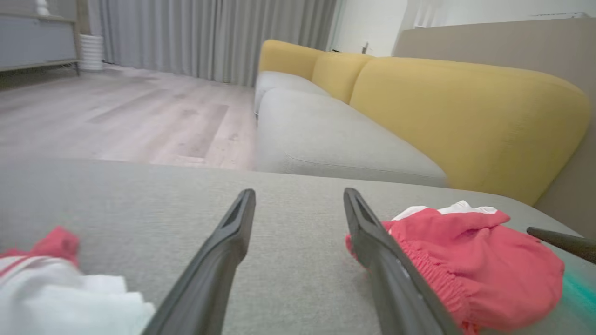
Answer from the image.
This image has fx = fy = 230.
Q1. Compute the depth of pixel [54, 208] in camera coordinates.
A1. 225 millimeters.

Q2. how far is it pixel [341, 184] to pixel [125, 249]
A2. 305 millimeters.

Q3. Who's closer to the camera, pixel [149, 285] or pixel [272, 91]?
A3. Pixel [149, 285].

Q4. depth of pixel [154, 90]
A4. 2133 millimeters.

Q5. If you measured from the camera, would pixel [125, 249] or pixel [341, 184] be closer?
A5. Pixel [125, 249].

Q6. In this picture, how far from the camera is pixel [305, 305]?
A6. 183 millimeters.

